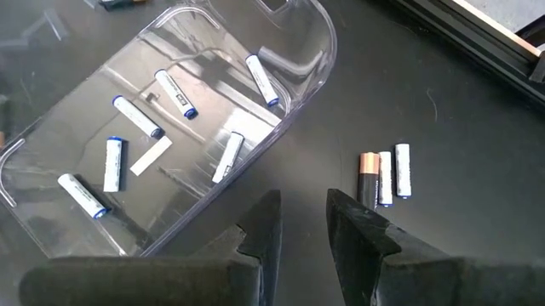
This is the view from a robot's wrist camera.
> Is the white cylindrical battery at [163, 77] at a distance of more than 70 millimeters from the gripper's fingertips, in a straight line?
yes
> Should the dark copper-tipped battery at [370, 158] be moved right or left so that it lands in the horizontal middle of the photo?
left
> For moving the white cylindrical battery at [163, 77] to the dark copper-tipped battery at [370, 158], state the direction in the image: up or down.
down
